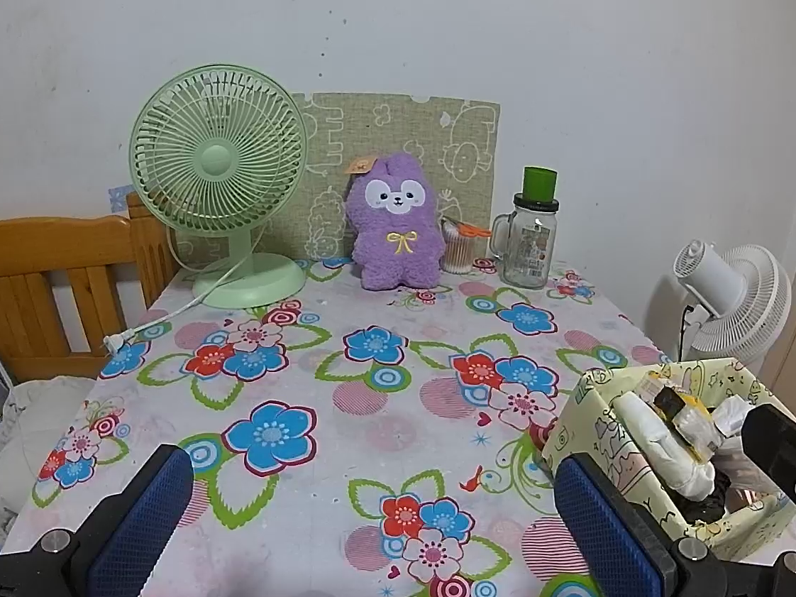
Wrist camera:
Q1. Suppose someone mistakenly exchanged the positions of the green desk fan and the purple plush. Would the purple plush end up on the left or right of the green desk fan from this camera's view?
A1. left

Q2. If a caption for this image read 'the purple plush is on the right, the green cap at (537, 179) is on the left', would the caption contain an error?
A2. yes

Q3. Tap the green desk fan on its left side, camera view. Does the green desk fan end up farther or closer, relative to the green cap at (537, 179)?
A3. closer

